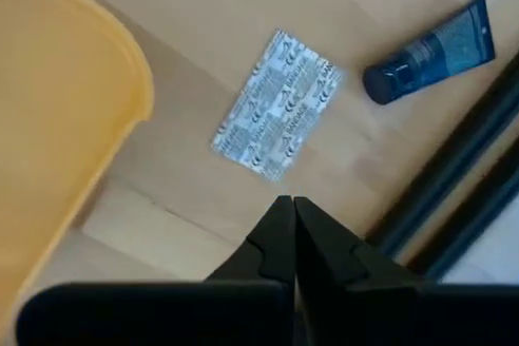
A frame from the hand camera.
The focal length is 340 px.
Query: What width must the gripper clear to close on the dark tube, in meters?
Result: 0.033 metres
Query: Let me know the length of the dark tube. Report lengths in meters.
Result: 0.096 metres
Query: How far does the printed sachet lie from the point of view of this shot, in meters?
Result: 0.236 metres
